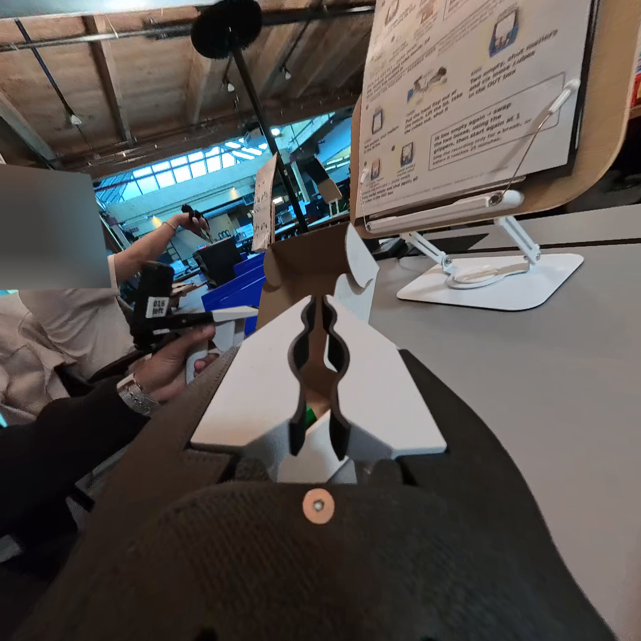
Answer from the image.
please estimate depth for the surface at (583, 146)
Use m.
0.224 metres from the camera.
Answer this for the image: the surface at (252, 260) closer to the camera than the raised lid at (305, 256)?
no
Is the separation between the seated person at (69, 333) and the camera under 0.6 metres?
no
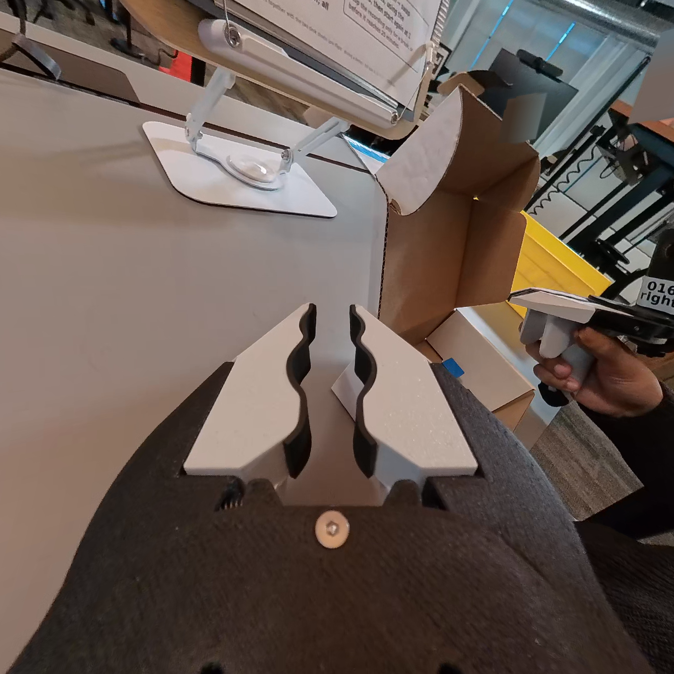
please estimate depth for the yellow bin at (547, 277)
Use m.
0.465 metres from the camera.
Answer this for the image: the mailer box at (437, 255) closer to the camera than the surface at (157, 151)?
yes
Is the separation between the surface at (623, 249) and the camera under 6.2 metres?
yes
